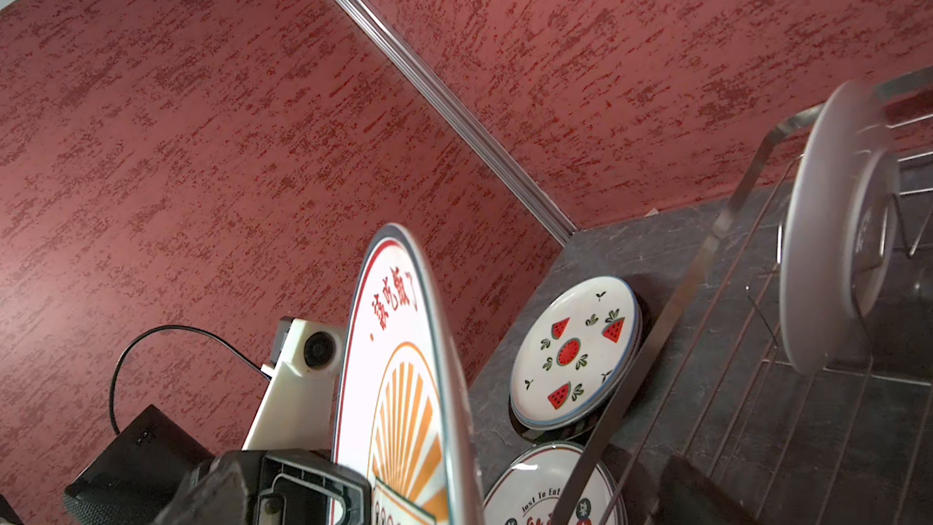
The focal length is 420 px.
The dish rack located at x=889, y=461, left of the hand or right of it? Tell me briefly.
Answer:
In this image, the dish rack located at x=889, y=461 sits on the gripper's right.
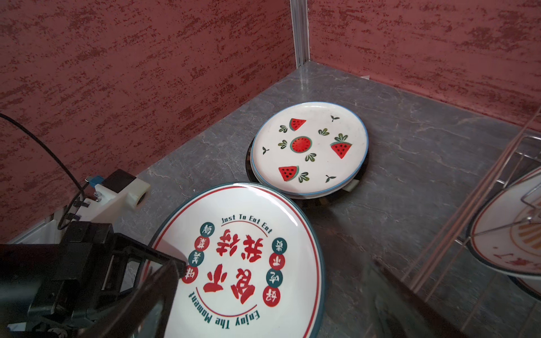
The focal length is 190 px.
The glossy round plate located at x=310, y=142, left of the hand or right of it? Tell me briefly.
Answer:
In this image, the glossy round plate located at x=310, y=142 sits on the gripper's right.
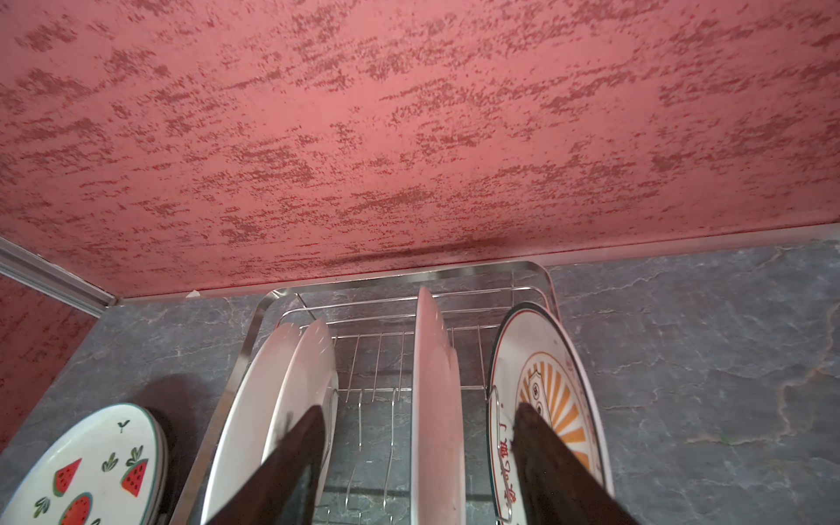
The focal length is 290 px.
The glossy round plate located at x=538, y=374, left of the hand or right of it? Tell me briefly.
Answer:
In this image, the glossy round plate located at x=538, y=374 sits on the gripper's right.
